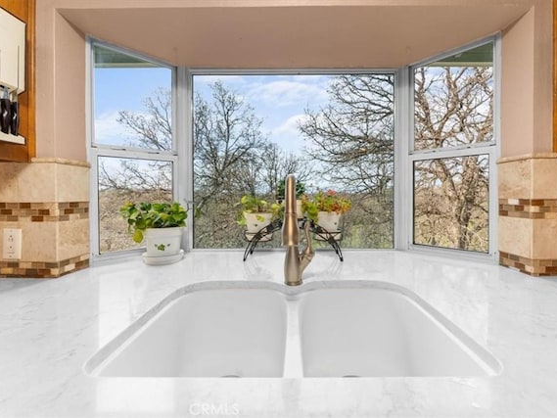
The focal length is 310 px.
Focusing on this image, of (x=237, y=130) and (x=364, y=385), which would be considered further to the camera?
(x=237, y=130)

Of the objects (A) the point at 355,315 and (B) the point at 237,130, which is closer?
(A) the point at 355,315

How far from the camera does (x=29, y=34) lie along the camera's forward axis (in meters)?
1.25

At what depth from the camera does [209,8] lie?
1.24m

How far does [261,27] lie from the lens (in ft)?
4.40

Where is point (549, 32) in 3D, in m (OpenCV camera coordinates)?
(1.06, -0.69, 1.19)

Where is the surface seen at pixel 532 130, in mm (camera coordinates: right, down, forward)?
(993, -306, 1199)

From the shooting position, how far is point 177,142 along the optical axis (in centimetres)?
176

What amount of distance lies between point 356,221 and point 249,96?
931 millimetres

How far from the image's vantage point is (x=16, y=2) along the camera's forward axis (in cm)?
120

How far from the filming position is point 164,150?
173 cm

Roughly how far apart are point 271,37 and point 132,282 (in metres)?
1.19

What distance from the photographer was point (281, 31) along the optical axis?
1.37m

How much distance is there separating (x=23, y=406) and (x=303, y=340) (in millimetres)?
803

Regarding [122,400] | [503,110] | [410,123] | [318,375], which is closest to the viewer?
[122,400]

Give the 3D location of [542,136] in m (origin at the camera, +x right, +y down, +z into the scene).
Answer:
(1.03, -0.28, 1.19)

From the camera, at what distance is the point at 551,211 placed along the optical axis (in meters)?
1.18

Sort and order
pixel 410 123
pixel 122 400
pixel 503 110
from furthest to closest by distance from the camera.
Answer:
pixel 410 123, pixel 503 110, pixel 122 400

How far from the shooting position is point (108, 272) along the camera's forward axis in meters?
1.35

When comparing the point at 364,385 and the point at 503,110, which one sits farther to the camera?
the point at 503,110

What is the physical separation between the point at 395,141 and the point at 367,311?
39.6 inches

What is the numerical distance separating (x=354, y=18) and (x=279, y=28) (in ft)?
1.04

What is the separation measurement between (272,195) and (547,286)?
1253mm
